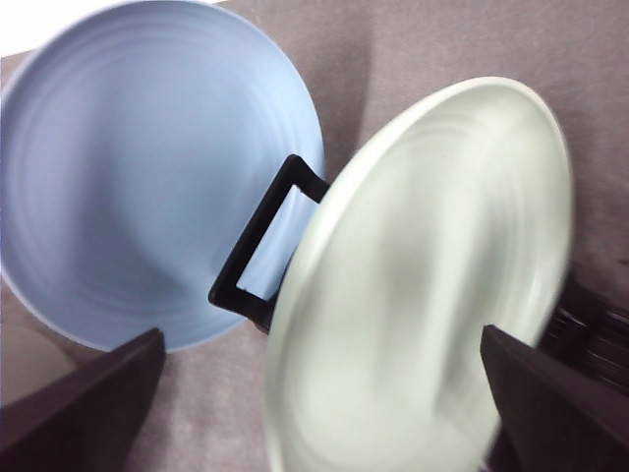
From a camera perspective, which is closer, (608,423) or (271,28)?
(608,423)

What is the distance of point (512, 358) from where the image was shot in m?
0.097

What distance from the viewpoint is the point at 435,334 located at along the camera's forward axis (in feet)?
0.713

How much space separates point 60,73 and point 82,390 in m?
0.185

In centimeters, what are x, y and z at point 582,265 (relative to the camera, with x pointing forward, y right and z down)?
(27.4, 15.9, 1.9)

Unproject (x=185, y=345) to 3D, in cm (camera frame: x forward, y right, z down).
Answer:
(28.4, -8.8, 7.1)

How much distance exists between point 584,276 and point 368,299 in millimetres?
171

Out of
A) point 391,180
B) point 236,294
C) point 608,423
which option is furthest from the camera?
point 236,294

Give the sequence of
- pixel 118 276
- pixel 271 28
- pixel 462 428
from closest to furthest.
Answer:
pixel 462 428
pixel 118 276
pixel 271 28

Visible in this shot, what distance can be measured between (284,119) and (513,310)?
178 mm

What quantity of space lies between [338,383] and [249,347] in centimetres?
17.4

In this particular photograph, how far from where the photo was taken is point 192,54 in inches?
9.95

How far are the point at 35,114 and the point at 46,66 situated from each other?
0.023 m

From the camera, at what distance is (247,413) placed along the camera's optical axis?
1.032 ft

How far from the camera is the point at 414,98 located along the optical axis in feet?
1.144

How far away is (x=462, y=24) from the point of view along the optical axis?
1.175ft

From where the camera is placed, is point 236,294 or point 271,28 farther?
point 271,28

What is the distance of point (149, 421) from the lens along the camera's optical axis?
337mm

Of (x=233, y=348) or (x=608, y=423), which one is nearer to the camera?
(x=608, y=423)

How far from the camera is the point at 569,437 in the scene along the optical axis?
0.264 ft

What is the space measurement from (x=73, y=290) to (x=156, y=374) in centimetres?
16.0

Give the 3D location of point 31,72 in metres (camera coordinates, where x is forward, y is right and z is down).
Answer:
(0.199, -0.130, -0.072)

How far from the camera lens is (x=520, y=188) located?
0.215 meters
